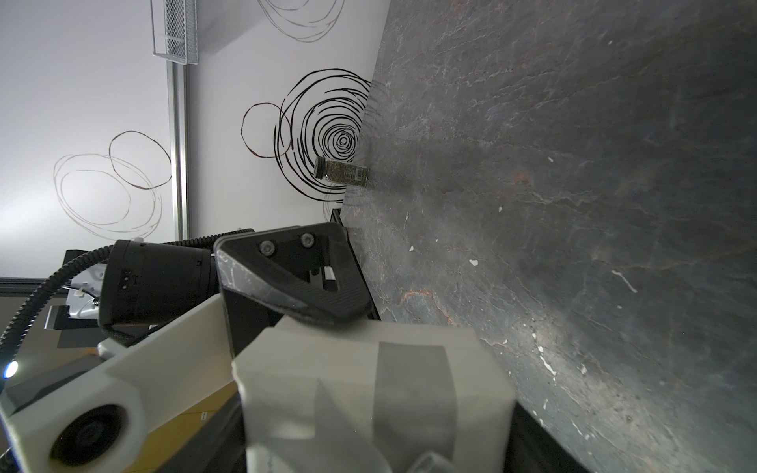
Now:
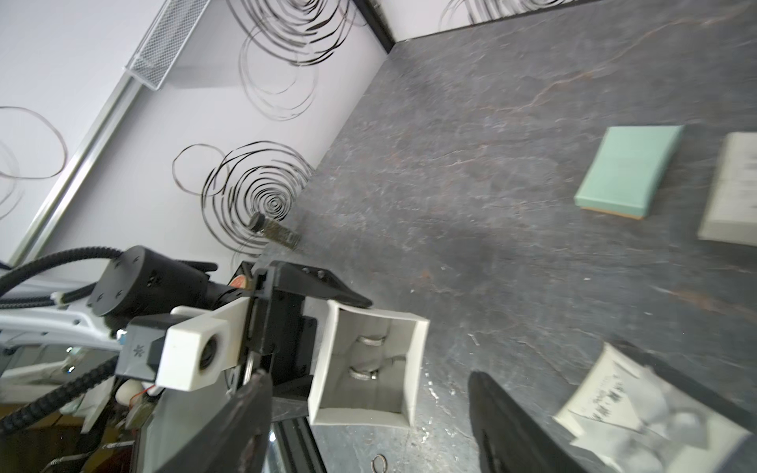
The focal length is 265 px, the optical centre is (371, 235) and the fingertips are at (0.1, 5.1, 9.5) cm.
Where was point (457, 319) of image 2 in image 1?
[585, 244]
